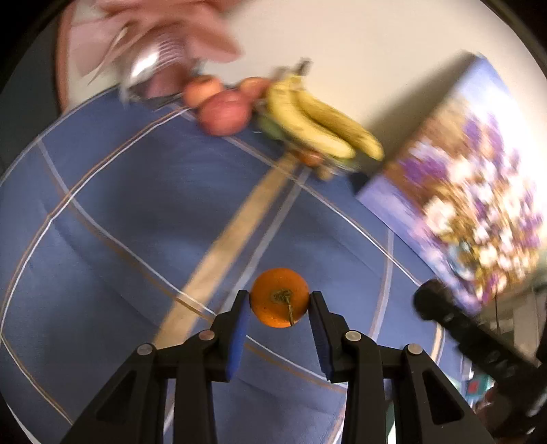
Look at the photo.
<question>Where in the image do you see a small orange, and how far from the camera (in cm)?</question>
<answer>(279, 297), 11cm</answer>
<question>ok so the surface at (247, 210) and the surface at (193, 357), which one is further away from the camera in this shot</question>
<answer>The surface at (247, 210).</answer>
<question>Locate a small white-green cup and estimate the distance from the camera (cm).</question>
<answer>Not in the image.</answer>
